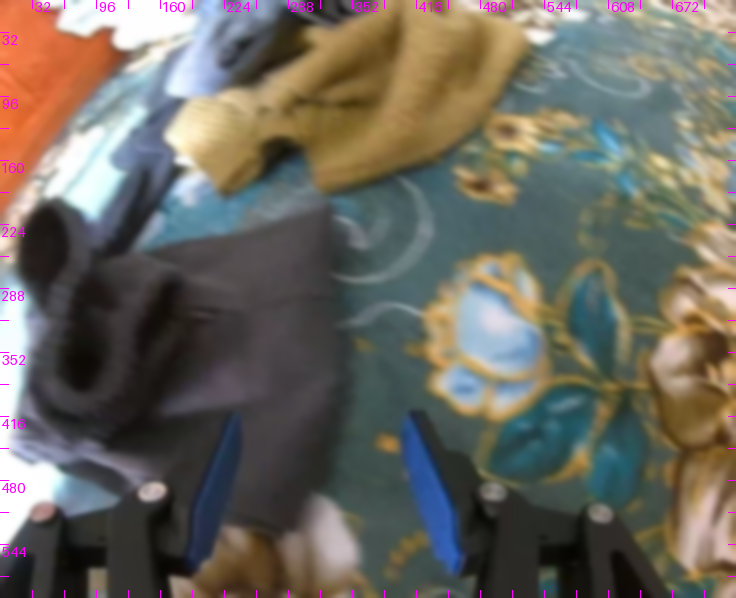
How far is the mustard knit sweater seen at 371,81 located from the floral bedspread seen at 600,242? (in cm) 19 centimeters
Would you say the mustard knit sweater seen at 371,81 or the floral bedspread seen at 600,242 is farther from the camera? The mustard knit sweater
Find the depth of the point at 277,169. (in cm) 30 centimeters
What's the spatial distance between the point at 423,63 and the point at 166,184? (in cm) 28 centimeters
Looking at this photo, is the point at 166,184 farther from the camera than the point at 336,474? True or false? True
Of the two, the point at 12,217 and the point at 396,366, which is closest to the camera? The point at 396,366
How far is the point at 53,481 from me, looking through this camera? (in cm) 24 centimeters
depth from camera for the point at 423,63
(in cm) 22 centimeters
